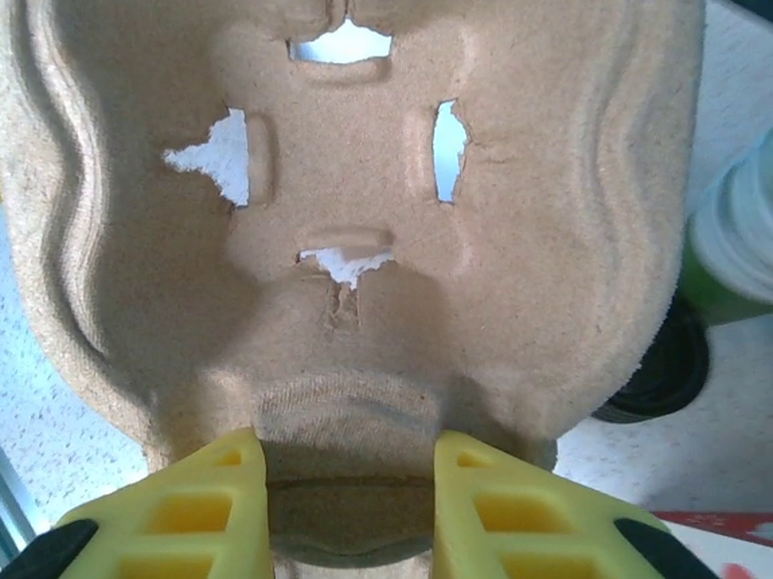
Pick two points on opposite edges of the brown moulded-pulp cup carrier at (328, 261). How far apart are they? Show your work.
Actual span ≈ 10.3 cm
Edges: (15, 261), (679, 261)
Apparent span = 679 - 15 = 664 px
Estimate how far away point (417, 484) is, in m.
0.09
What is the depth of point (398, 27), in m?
0.11
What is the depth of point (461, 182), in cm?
11.4
